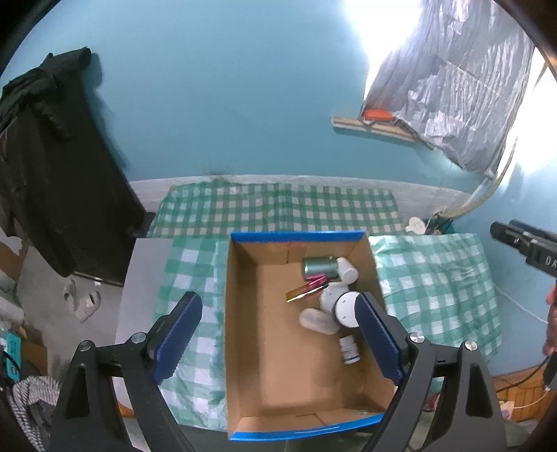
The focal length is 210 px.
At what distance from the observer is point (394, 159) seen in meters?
0.832

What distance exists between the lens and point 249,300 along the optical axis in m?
0.376

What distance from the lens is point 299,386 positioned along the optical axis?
29.3 cm

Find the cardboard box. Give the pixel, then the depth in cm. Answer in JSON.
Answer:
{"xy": [243, 330], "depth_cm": 34.4}

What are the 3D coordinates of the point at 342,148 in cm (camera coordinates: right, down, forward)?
(27.3, -35.9, 81.0)

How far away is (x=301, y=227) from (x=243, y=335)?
0.582 m

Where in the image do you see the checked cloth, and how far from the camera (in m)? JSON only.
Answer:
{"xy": [188, 264], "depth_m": 0.409}

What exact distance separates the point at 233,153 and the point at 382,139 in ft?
2.084

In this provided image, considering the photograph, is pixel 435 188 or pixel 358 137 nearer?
pixel 358 137

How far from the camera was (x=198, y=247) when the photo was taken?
431 millimetres

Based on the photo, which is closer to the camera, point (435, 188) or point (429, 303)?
point (429, 303)

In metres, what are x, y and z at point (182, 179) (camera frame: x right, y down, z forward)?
(-0.464, -0.269, 0.953)

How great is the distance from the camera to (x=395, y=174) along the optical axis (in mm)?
910

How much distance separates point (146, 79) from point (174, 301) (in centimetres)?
74.8

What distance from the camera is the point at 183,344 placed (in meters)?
0.083

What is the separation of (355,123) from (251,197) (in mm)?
540

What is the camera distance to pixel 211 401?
269mm

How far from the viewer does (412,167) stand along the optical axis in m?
0.861

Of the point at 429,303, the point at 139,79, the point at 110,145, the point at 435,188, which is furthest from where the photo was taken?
the point at 435,188
